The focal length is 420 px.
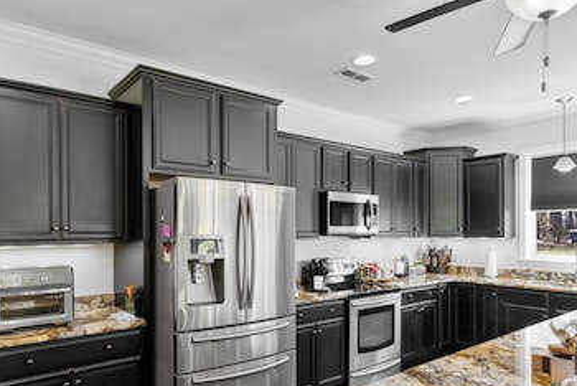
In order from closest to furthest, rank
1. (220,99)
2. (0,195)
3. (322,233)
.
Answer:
(0,195)
(220,99)
(322,233)

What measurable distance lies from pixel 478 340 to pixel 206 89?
157 inches

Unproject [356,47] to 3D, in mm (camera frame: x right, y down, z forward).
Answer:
(488, -1059, 3270)

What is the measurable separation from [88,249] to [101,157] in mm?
701

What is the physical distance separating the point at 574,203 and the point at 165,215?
4.61 m

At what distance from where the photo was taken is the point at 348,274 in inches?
170

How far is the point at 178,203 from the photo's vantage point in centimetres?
256

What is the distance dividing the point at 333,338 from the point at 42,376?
2.36 metres

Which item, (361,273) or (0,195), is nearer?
(0,195)

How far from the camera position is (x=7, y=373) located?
2.04 m

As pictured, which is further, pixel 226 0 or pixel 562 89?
pixel 562 89

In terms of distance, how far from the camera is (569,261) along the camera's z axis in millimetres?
4883

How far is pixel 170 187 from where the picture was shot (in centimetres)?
260

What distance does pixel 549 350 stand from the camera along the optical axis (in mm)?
1644

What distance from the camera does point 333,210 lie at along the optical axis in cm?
433

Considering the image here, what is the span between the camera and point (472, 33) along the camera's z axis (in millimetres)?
3067

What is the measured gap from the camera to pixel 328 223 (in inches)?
167

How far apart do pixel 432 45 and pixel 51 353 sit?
10.6 ft

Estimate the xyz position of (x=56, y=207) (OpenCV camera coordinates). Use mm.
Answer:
(-1493, 98, 2608)

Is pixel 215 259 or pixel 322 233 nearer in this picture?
pixel 215 259

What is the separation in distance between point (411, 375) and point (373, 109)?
3749 millimetres

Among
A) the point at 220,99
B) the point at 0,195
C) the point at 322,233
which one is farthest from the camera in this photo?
the point at 322,233

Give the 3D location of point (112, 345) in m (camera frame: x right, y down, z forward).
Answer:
(-1.07, 0.93, 2.42)
